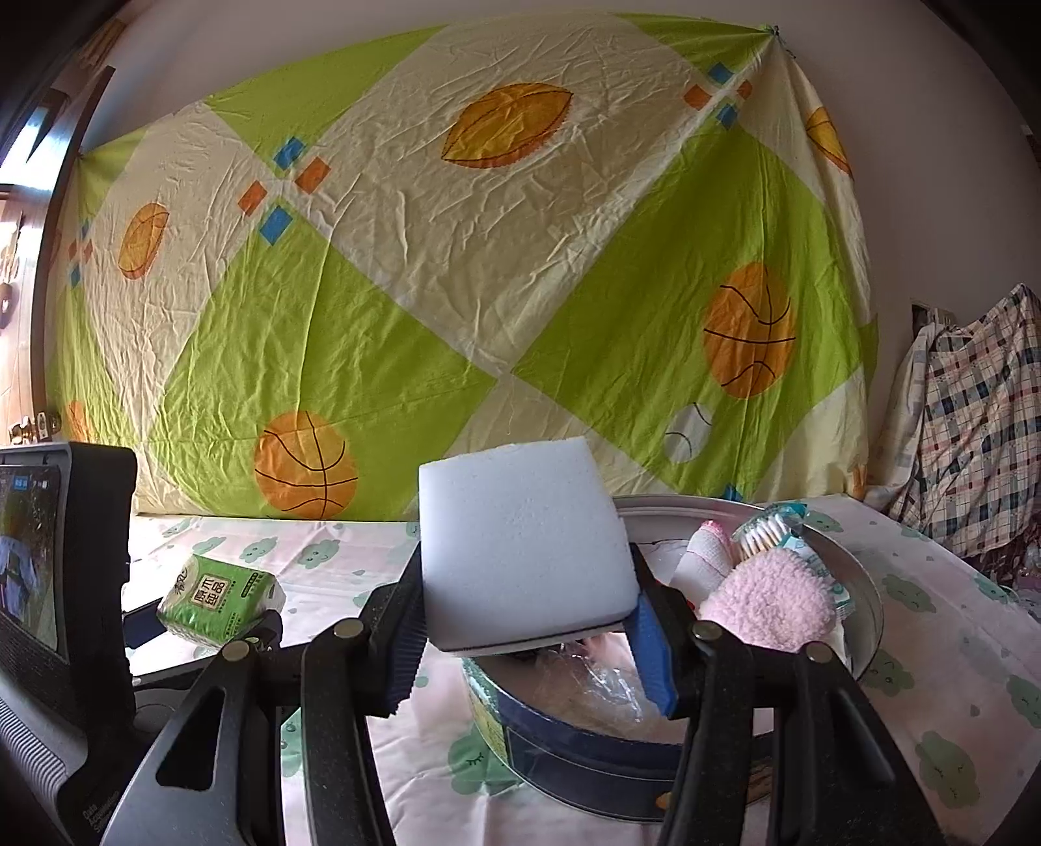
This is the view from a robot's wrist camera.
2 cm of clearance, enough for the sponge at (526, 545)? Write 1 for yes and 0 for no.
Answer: 0
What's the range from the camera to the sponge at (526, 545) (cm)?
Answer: 9.6 cm
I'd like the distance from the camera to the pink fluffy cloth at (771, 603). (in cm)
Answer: 17.9 cm
